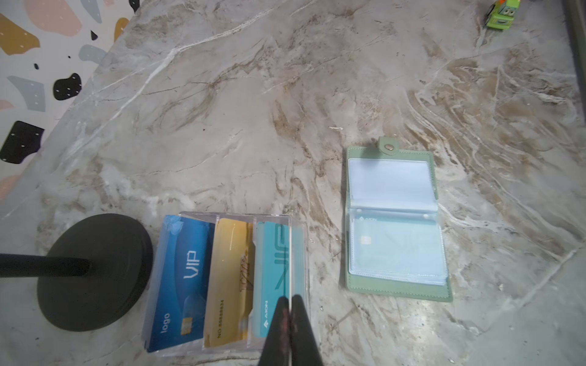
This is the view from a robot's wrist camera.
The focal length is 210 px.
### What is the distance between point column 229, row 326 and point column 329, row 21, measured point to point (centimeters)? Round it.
about 42 centimeters

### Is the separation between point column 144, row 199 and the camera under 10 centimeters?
no

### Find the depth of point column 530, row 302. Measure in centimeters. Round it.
about 20 centimeters

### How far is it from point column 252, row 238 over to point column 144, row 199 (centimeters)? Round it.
about 16 centimeters

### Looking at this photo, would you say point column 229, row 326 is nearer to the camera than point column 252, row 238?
yes

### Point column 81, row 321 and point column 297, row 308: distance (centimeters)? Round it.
about 25 centimeters

